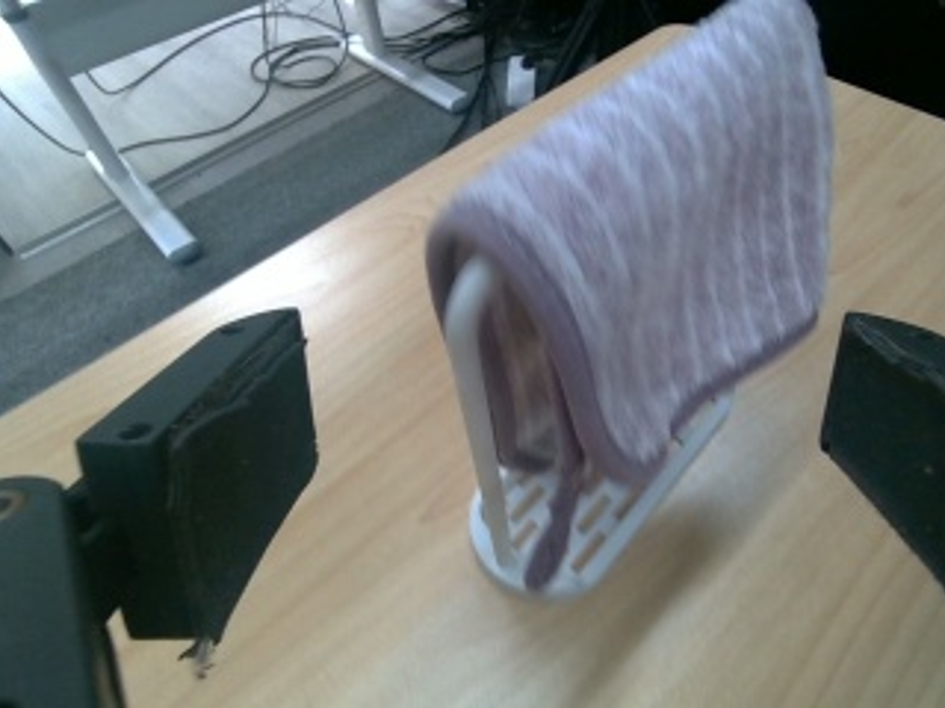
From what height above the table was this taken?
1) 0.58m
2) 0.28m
2
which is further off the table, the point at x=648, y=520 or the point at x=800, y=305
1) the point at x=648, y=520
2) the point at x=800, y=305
2
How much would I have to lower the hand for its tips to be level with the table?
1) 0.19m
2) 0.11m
1
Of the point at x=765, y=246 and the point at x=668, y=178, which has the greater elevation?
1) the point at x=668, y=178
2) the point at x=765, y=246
1
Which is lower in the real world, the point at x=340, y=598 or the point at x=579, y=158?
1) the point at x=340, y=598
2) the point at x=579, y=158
1
